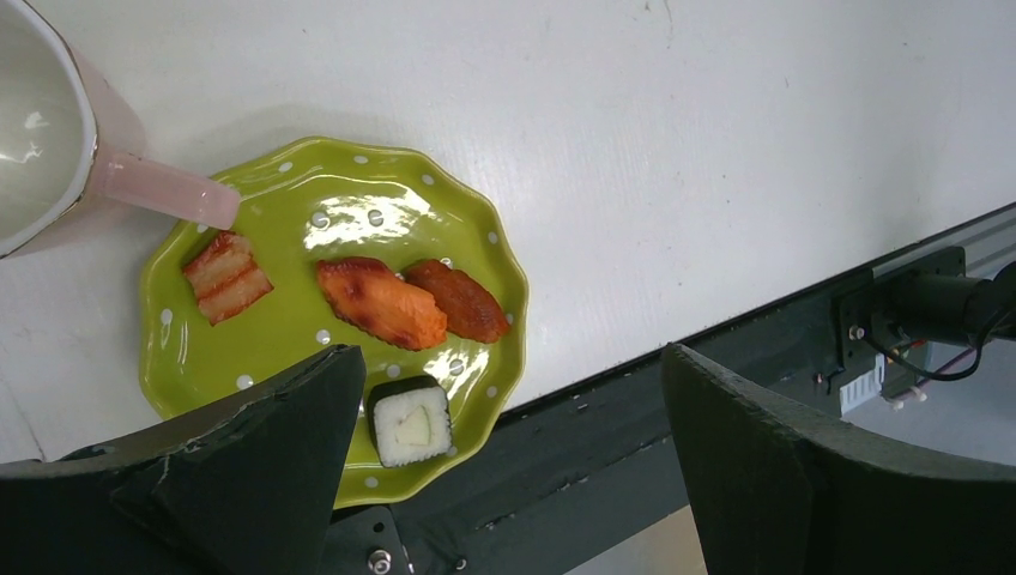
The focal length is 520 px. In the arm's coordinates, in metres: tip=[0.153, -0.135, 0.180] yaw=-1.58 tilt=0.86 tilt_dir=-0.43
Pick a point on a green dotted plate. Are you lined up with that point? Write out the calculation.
Green dotted plate: at (300, 240)
Going straight down, the gripper lands at: (403, 303)
Error right in the image ≈ -0.046 m
Error up in the image ≈ 0.032 m
Image right, in the arm's axes = (cos(yaw), sin(yaw)) = (cos(-1.58), sin(-1.58)) = (-0.009, -1.000)
Image up, in the arm's axes = (-sin(yaw), cos(yaw)) = (1.000, -0.009)
Move = error right × image right + error up × image up = -0.046 × (-0.009, -1.000) + 0.032 × (1.000, -0.009) = (0.032, 0.046) m
New position = tip + move = (0.153, -0.135) + (0.032, 0.046) = (0.185, -0.089) m
Length of the move = √(0.032² + 0.046²) = 0.056 m
Lined up (within 0.02 m)? 0.056 ≥ 0.02, so no
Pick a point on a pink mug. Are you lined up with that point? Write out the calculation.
Pink mug: at (48, 144)
Going straight down, the gripper lands at: (403, 303)
Error right in the image ≈ -0.145 m
Error up in the image ≈ 0.073 m
Image right, in the arm's axes = (cos(yaw), sin(yaw)) = (cos(-1.58), sin(-1.58)) = (-0.009, -1.000)
Image up, in the arm's axes = (-sin(yaw), cos(yaw)) = (1.000, -0.009)
Move = error right × image right + error up × image up = -0.145 × (-0.009, -1.000) + 0.073 × (1.000, -0.009) = (0.074, 0.144) m
New position = tip + move = (0.153, -0.135) + (0.074, 0.144) = (0.227, 0.009) m
Length of the move = √(0.074² + 0.144²) = 0.162 m
Lined up (within 0.02 m)? 0.162 ≥ 0.02, so no
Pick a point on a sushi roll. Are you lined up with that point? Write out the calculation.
Sushi roll: at (410, 422)
Going straight down, the gripper lands at: (403, 303)
Error right in the image ≈ 0.004 m
Error up in the image ≈ -0.065 m
Image right, in the arm's axes = (cos(yaw), sin(yaw)) = (cos(-1.58), sin(-1.58)) = (-0.009, -1.000)
Image up, in the arm's axes = (-sin(yaw), cos(yaw)) = (1.000, -0.009)
Move = error right × image right + error up × image up = 0.004 × (-0.009, -1.000) + (-0.065) × (1.000, -0.009) = (-0.065, -0.003) m
New position = tip + move = (0.153, -0.135) + (-0.065, -0.003) = (0.088, -0.138) m
Length of the move = √((-0.065)² + (-0.003)²) = 0.065 m
Lined up (within 0.02 m)? 0.065 ≥ 0.02, so no
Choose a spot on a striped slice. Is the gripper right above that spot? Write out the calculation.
Striped slice: at (227, 277)
Going straight down, the gripper lands at: (403, 303)
Error right in the image ≈ -0.080 m
Error up in the image ≈ 0.014 m
Image right, in the arm's axes = (cos(yaw), sin(yaw)) = (cos(-1.58), sin(-1.58)) = (-0.009, -1.000)
Image up, in the arm's axes = (-sin(yaw), cos(yaw)) = (1.000, -0.009)
Move = error right × image right + error up × image up = -0.080 × (-0.009, -1.000) + 0.014 × (1.000, -0.009) = (0.015, 0.080) m
New position = tip + move = (0.153, -0.135) + (0.015, 0.080) = (0.168, -0.055) m
Length of the move = √(0.015² + 0.080²) = 0.081 m
Lined up (within 0.02 m)? 0.081 ≥ 0.02, so no
